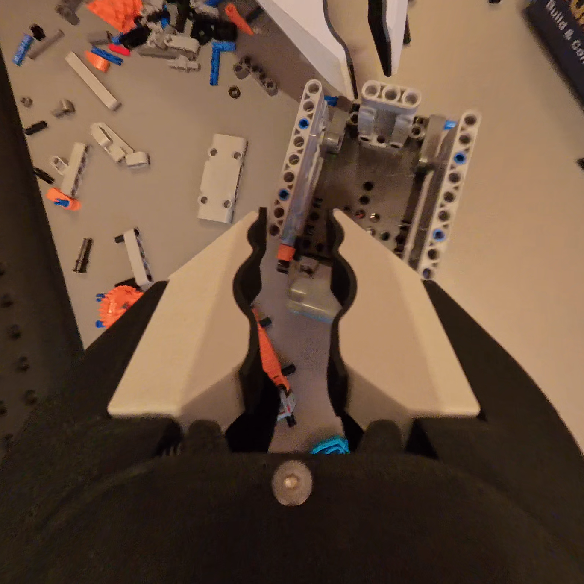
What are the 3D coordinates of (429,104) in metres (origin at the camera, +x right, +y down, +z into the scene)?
(0.085, -0.117, 0.197)

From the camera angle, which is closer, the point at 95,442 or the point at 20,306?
the point at 95,442

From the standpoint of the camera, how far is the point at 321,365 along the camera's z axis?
0.220m

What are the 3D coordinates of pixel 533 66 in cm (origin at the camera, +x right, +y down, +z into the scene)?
(14.3, -13.5, 18.5)

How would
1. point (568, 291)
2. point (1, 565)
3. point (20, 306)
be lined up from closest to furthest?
point (1, 565) < point (568, 291) < point (20, 306)

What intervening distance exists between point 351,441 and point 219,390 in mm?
169

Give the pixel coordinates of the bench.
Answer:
(508, 279)

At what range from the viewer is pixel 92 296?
0.800 ft

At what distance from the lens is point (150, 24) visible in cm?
21.9

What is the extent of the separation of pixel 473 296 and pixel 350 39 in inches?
7.04

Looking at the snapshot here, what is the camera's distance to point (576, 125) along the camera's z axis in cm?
18.4

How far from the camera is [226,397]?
0.072 metres

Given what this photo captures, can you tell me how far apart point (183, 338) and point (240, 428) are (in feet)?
0.532

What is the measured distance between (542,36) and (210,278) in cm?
24.2

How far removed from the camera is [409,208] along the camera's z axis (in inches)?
6.35

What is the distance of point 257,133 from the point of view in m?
0.216

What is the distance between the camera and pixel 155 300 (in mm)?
88

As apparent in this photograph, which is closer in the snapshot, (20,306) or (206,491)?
(206,491)
